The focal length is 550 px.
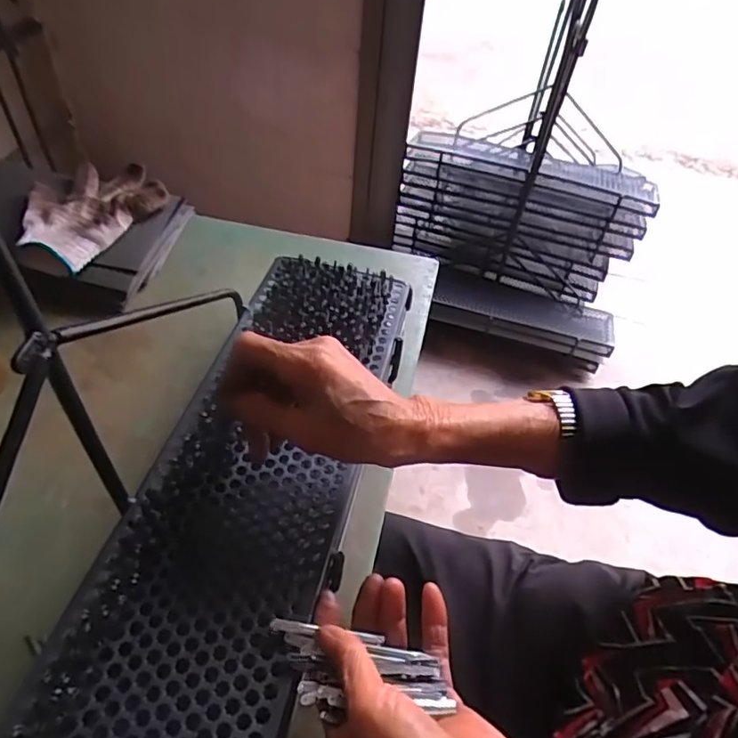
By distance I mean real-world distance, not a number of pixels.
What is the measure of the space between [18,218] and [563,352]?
3.892 ft

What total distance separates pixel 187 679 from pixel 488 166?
4.484 feet

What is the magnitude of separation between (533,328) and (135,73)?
4.143ft

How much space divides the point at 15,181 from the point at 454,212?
1099 millimetres

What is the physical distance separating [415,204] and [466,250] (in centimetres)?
19.7

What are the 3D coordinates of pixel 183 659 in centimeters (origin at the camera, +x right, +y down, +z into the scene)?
(-10.6, 16.7, 31.3)

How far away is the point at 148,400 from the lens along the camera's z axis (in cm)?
52.4

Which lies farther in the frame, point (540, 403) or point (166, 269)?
point (166, 269)

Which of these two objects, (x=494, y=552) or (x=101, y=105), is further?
(x=101, y=105)

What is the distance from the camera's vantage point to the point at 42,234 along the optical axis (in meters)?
0.593

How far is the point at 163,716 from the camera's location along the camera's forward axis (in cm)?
29.3

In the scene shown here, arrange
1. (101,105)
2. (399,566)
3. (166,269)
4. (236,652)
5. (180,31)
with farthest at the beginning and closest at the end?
(101,105)
(180,31)
(166,269)
(399,566)
(236,652)

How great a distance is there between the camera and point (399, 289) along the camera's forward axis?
551 millimetres

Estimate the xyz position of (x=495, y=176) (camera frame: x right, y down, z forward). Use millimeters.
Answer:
(322, -489, 1396)

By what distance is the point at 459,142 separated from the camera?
58.83 inches

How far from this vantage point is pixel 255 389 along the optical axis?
1.099 feet

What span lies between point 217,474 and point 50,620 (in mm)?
157

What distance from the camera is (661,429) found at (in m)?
0.355

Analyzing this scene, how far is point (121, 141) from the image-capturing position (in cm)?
169.0

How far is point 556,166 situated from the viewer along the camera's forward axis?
1307 mm

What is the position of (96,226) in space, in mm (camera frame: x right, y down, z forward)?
(-306, -160, 617)

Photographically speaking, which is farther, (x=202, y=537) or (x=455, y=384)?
(x=455, y=384)

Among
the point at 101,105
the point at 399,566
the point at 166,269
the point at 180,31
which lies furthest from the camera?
the point at 101,105
